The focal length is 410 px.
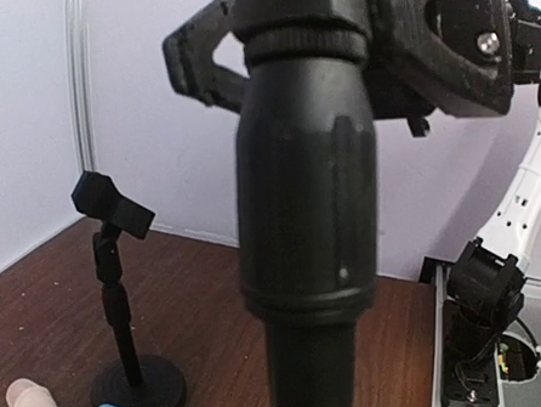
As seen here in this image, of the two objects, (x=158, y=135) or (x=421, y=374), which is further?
(x=158, y=135)

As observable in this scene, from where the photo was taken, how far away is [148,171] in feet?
2.635

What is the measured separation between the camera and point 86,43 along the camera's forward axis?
74.5 cm

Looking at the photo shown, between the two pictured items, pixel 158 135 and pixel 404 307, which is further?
pixel 158 135

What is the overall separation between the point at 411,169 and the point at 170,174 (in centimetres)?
45.1

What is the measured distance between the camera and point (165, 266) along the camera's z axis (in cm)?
65.0

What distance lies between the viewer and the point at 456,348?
0.441m

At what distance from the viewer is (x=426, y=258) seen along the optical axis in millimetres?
668

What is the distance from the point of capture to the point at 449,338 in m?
0.464

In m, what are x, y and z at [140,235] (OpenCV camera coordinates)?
(-0.111, 0.026, 0.337)

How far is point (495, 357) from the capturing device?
441 millimetres

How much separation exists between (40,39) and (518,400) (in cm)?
95.6

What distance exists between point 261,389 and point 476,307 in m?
0.253

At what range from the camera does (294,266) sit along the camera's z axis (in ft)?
0.196

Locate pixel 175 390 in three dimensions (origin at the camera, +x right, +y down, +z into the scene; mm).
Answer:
(-105, 197, 398)

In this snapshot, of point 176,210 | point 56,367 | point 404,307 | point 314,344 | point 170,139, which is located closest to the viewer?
point 314,344

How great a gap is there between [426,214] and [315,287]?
24.90 inches

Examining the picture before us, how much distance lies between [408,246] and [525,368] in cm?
30.0

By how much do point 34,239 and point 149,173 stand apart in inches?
10.64

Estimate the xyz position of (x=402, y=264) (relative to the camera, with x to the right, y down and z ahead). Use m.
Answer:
(0.231, 0.106, 0.688)

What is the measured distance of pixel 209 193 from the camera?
2.529ft

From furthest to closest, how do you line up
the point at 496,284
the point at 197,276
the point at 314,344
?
the point at 197,276 > the point at 496,284 > the point at 314,344

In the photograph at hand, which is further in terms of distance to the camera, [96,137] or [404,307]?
[96,137]
